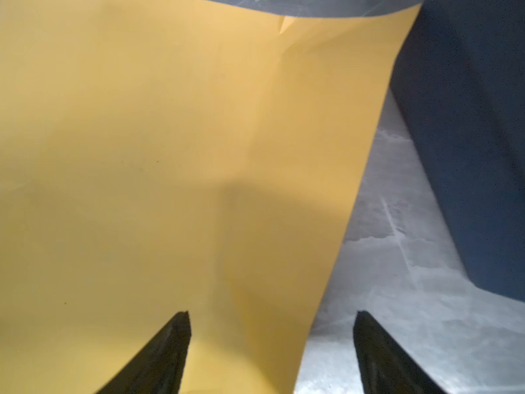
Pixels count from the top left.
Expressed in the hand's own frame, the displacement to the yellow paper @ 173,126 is 6 cm to the left, 6 cm up and 9 cm forward.
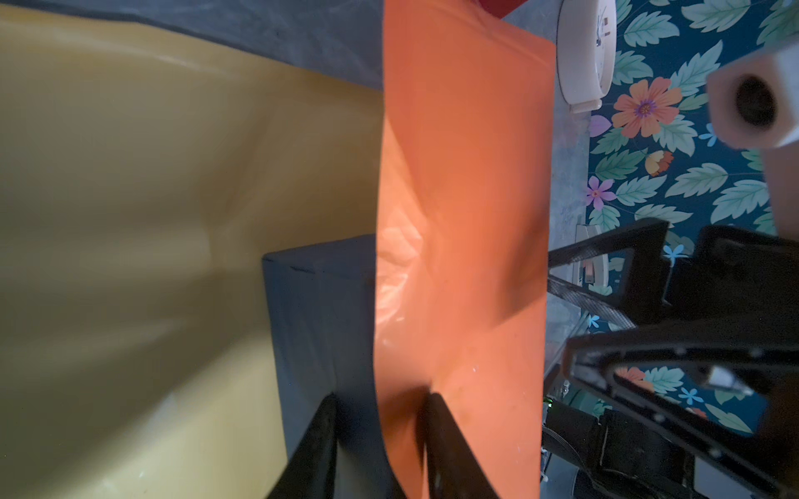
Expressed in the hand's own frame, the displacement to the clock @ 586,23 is 24 cm to the right, 16 cm up and 34 cm forward.
